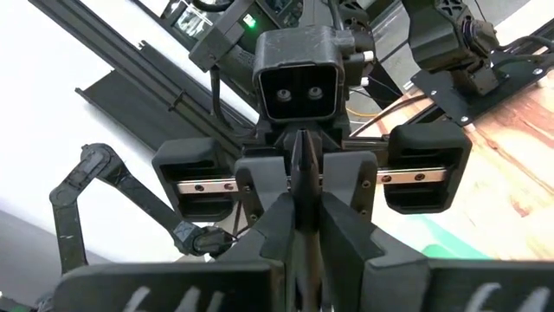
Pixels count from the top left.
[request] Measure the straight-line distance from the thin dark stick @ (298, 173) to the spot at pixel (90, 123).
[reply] Estimated: 3216 millimeters.
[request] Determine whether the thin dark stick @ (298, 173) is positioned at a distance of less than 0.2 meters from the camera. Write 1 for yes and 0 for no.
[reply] 1
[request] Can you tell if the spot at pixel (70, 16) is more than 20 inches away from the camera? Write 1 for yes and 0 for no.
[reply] 0
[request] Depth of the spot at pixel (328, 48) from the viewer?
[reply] The spot at pixel (328, 48) sits about 130 millimeters away.
